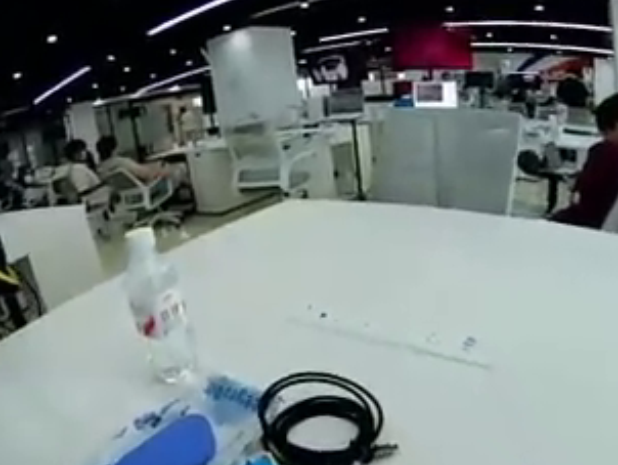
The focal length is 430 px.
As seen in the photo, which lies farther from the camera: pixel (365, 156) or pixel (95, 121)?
pixel (95, 121)

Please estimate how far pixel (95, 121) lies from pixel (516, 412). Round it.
about 637 centimetres

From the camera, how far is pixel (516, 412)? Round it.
about 36 centimetres

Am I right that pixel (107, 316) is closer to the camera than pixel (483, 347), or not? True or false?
false

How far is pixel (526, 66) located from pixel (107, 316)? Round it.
about 645 centimetres

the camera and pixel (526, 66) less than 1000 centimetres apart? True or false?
true

